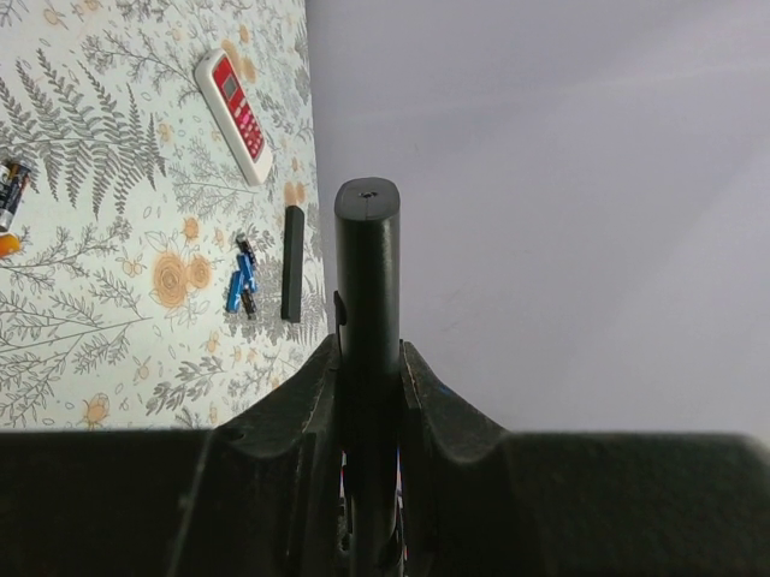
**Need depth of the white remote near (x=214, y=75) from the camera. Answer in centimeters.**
43.4 centimeters

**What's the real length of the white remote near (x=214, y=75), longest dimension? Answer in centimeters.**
13.1 centimeters

